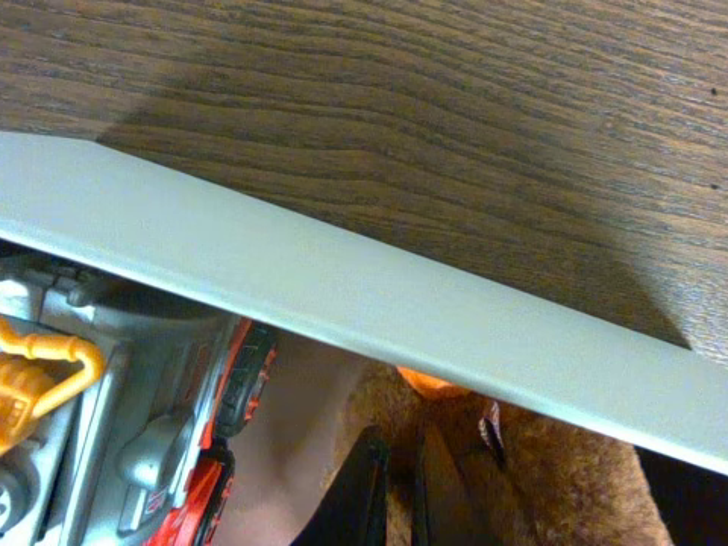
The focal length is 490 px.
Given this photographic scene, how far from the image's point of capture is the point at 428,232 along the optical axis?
5.74 inches

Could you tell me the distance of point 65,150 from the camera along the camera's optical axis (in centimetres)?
11.5

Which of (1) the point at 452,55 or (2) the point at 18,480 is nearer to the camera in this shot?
(2) the point at 18,480

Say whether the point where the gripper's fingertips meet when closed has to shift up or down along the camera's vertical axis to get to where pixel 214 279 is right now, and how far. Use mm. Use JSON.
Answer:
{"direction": "up", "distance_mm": 34}

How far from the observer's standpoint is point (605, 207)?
144mm

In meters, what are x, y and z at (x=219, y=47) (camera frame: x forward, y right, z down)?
(0.137, -0.040, -0.062)

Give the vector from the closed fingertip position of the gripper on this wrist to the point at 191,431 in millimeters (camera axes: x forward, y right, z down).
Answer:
(3, -38, -4)

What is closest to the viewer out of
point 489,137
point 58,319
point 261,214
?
point 58,319

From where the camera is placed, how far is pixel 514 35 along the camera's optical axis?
0.135m

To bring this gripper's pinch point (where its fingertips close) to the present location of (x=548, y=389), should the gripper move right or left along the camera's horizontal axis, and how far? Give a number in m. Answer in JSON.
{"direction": "right", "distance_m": 0.021}

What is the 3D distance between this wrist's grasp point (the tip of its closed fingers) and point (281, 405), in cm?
6.9

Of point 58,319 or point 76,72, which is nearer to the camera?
point 58,319

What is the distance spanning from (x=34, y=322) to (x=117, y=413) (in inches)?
0.76

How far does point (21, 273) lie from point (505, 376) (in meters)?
0.074

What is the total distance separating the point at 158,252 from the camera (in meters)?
0.065

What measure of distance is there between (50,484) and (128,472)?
0.038 feet

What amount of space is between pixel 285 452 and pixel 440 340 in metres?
0.106

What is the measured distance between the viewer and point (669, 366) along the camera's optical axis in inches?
4.43

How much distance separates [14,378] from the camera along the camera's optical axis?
0.242 feet

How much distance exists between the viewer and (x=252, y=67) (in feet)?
0.451

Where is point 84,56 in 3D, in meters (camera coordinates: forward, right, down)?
(0.138, -0.077, -0.059)

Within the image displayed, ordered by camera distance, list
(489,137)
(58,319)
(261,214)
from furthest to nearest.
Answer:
(489,137), (261,214), (58,319)

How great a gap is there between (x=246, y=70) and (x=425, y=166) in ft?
0.186

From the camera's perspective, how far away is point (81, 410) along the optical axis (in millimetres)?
81

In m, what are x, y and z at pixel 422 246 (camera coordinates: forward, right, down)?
(0.147, 0.018, -0.008)
